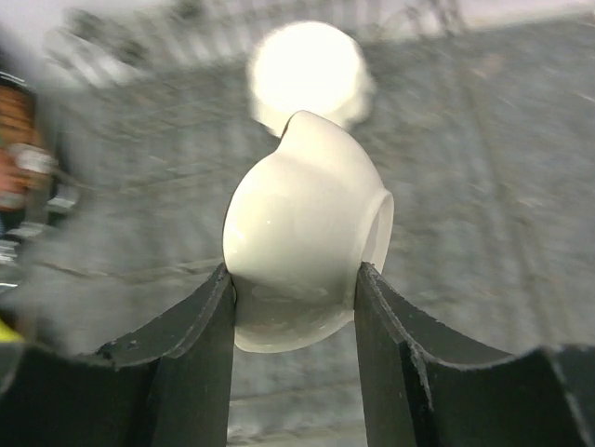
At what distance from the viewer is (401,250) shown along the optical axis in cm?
41.1

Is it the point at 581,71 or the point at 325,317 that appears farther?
the point at 581,71

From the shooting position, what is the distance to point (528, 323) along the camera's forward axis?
373 mm

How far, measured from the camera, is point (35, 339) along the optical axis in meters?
0.442

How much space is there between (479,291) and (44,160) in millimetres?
503

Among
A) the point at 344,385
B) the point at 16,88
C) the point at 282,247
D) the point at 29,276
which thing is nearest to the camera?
the point at 282,247

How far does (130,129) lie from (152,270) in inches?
7.41

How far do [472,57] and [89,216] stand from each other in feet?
1.612

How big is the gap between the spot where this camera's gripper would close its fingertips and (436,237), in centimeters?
29.7

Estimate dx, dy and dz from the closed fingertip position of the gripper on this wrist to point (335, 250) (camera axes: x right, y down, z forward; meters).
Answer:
(0.012, -0.008, -0.016)

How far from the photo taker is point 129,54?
19.81 inches

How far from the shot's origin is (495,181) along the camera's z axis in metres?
0.420

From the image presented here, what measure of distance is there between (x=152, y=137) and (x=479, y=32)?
41.8cm

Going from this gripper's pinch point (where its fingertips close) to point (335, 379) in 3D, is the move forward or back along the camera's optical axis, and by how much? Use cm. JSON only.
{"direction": "forward", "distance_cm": 23.2}

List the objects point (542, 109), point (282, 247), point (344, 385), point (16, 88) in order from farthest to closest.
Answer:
point (16, 88)
point (542, 109)
point (344, 385)
point (282, 247)

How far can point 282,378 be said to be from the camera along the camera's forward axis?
389 millimetres

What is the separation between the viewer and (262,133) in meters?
0.478

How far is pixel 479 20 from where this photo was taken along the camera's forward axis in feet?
1.591

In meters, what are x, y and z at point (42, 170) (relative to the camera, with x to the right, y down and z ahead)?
(-0.298, -0.061, 0.470)

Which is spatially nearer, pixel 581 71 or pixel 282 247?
pixel 282 247

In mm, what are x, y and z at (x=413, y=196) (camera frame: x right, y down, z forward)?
(124, -29, 427)

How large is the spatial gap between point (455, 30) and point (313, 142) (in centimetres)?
43.8

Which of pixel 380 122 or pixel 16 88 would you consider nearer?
pixel 380 122

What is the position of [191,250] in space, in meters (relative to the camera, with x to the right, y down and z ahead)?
(-0.117, 0.030, 0.446)

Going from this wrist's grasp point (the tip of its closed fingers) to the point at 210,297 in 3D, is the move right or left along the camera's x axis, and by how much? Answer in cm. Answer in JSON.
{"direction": "left", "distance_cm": 2.3}

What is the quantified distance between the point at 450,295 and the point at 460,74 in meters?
0.259

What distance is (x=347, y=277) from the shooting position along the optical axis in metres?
0.136
